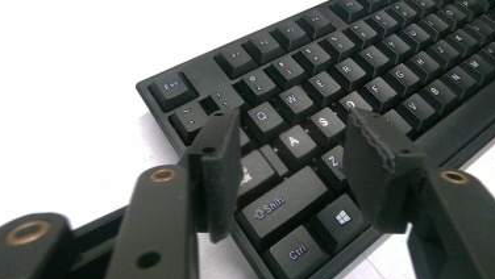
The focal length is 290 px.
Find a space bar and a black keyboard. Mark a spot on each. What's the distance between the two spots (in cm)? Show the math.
Space bar: pixel (462, 125), depth ≈ 14.7 cm
Black keyboard: pixel (437, 62), depth ≈ 17.0 cm
Difference in the image plane ≈ 4.0 cm
Depth difference = 17.0 - 14.7 = 2.3 cm
Distance = √(difference in the image plane² + depth difference²) = √(4.0² + 2.3²) = 4.6 cm
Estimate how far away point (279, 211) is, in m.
0.116
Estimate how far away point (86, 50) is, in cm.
16.9
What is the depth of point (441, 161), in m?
0.136
